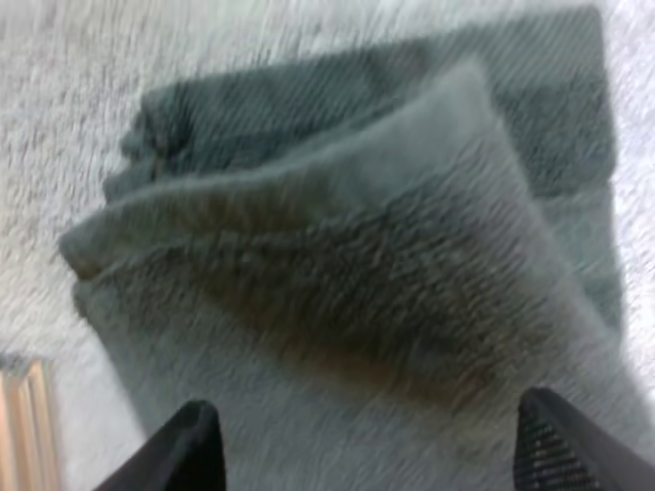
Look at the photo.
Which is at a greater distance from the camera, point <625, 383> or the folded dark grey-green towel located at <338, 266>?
Point <625, 383>
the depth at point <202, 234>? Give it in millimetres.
170 millimeters
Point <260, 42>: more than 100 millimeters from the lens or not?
Yep
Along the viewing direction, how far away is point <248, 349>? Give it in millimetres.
179 millimeters
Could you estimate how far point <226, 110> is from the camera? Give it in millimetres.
183 millimeters
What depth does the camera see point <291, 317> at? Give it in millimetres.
175 millimeters
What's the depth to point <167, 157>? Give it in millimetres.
185 millimeters
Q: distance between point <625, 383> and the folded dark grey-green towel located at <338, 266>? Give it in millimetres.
111 millimeters
